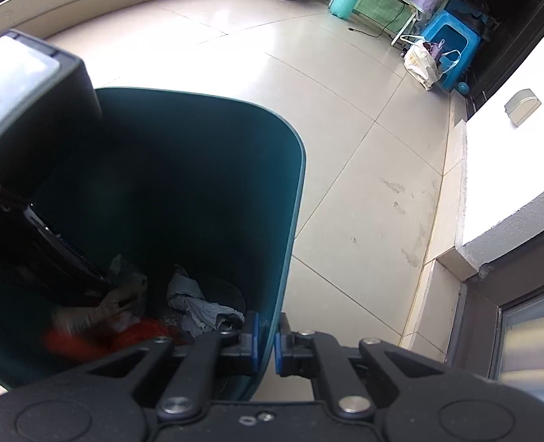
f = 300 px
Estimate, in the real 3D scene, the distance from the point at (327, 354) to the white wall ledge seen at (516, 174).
~60.2 cm

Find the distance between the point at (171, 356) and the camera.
Around 8.0 cm.

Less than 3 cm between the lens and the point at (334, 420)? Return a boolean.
false

